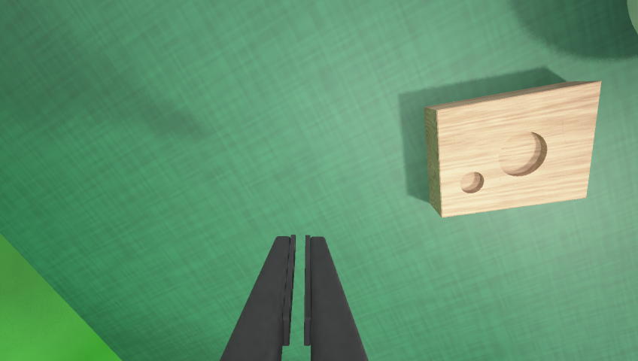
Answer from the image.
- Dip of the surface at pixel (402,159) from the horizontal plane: 0°
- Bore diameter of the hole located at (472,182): 0.013 meters
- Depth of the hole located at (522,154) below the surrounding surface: 0.005 meters
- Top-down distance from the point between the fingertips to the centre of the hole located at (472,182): 0.093 meters
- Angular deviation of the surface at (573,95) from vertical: 90°
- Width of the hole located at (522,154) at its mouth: 0.026 meters
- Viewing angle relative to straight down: 19°
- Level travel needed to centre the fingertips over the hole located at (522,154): 0.119 meters
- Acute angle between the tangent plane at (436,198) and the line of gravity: 0°
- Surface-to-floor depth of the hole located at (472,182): 0.005 meters
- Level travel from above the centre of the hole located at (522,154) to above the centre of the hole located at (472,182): 0.030 meters
